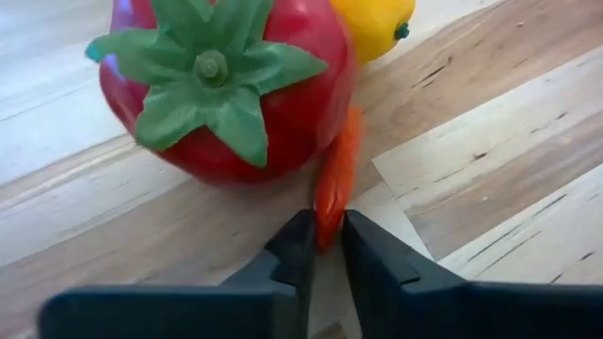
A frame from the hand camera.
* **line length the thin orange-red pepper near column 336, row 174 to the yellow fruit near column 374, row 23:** 2 inches
